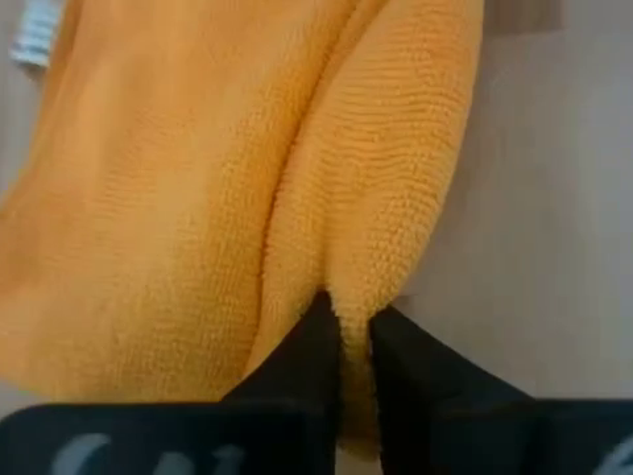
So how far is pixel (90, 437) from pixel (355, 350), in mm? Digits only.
62

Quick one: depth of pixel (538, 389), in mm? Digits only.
107

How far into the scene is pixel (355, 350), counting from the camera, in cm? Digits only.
9.0

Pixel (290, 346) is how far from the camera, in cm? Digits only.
7.6

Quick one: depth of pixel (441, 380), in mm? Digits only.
63

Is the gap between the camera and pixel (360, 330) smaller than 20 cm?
yep

